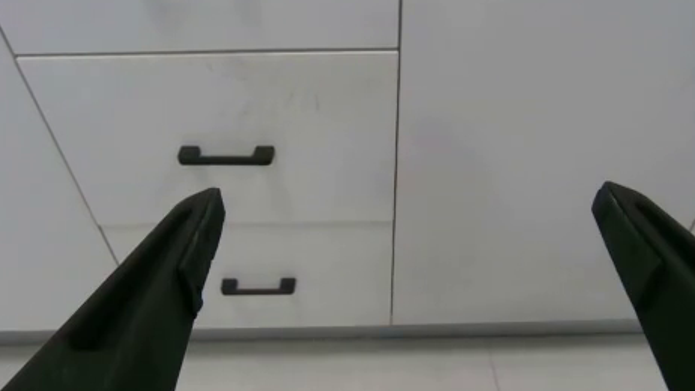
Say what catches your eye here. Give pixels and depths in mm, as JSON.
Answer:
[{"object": "drawers", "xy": [289, 107], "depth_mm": 520}]

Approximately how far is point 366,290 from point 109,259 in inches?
13.44

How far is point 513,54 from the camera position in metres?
0.482

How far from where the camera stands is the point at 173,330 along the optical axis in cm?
10.0

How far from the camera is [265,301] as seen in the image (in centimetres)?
69.8

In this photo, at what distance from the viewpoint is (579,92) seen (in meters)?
0.505

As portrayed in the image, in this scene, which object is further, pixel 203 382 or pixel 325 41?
pixel 203 382

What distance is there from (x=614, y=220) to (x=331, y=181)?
0.463 metres

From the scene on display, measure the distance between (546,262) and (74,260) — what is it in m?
0.626

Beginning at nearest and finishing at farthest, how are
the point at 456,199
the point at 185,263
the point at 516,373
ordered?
the point at 185,263, the point at 456,199, the point at 516,373

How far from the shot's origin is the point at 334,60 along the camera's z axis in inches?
19.28

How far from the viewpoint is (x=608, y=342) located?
0.807 meters

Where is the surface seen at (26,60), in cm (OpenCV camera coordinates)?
(-30.8, -12.8, 50.1)

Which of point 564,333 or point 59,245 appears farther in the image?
point 564,333

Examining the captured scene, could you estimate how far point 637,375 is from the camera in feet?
2.488

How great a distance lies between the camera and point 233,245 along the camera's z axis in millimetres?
635

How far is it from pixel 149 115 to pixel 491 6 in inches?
14.01

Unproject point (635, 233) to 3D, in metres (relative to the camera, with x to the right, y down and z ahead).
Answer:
(0.067, 0.009, 0.110)
